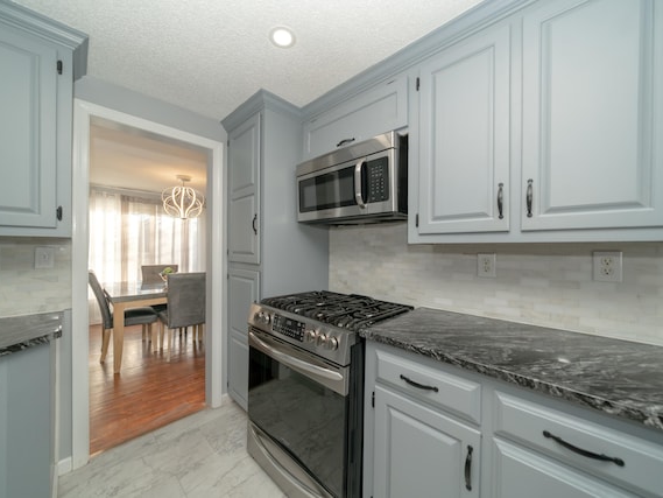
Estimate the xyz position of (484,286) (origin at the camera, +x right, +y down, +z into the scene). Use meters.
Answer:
(0.80, 0.20, 1.44)

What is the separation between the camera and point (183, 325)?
299cm

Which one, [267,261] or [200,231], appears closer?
[267,261]

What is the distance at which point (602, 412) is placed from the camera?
2.20 feet

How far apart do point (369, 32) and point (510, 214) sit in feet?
3.49

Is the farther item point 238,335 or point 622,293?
point 238,335

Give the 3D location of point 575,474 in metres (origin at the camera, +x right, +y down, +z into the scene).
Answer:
(0.64, 0.59, 0.72)

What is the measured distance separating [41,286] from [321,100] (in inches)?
79.1

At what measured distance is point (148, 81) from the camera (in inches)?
66.6

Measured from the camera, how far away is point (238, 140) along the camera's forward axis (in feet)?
6.94

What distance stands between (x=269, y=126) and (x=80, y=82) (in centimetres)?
113

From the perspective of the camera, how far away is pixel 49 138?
4.18 feet

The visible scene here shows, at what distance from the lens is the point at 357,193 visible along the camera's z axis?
1.49 m

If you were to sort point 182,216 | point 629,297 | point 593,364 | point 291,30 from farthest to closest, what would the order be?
1. point 182,216
2. point 291,30
3. point 629,297
4. point 593,364

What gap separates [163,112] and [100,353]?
9.49 feet

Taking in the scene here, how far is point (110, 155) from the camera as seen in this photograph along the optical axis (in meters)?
3.17

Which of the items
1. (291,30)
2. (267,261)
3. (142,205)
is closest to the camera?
(291,30)

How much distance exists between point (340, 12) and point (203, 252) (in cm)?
545

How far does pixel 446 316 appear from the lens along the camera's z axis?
1452mm

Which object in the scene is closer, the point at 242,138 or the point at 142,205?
the point at 242,138

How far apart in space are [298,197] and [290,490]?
1.71 meters

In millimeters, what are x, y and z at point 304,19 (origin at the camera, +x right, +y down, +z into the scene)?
(-124, -1040, 1219)

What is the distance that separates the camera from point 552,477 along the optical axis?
2.45 ft
